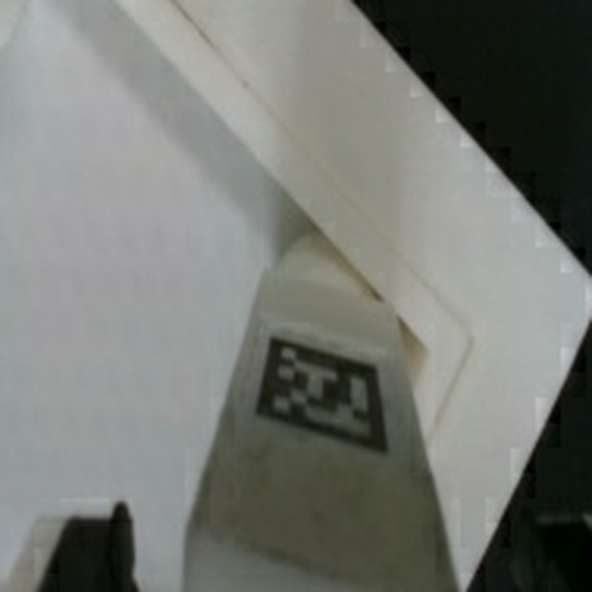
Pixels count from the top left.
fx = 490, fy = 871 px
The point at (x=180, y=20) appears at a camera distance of 11.2 centimeters.
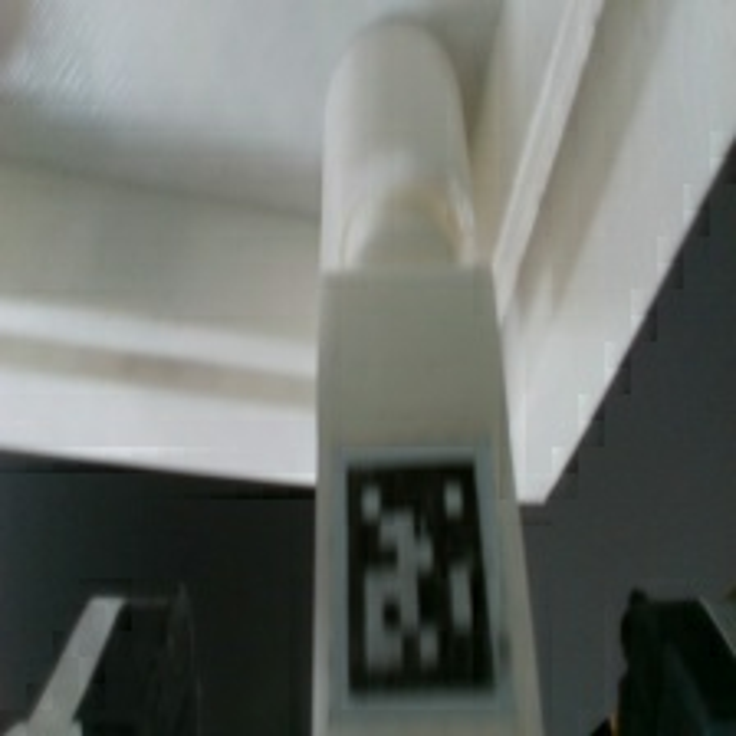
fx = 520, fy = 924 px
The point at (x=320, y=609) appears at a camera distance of 7.4 centimeters.
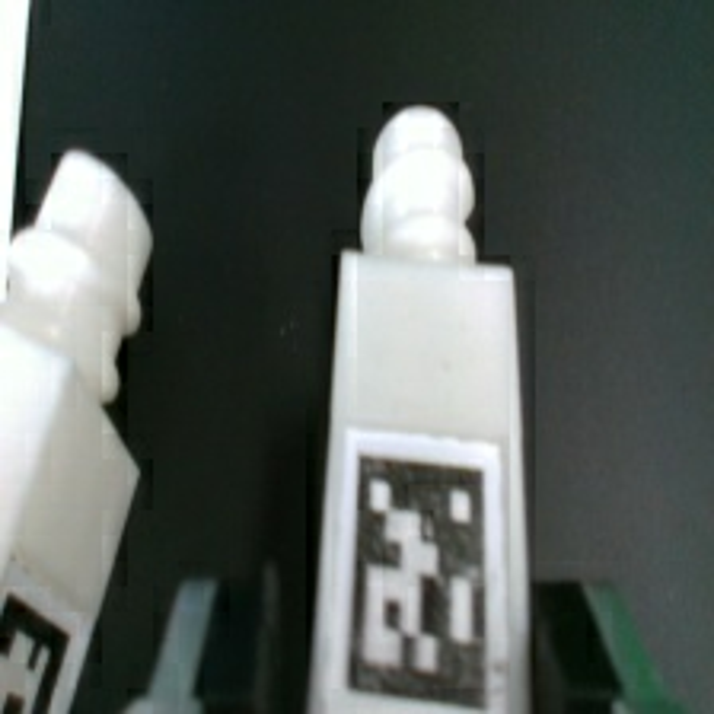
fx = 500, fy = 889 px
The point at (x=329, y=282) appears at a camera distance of 12.3 centimeters.
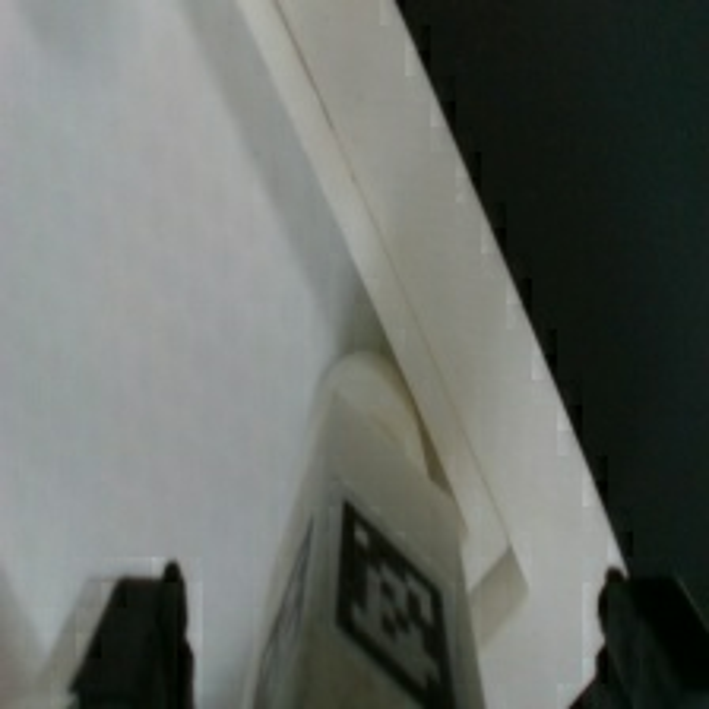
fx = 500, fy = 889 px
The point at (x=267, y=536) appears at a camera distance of 15.2 centimeters.
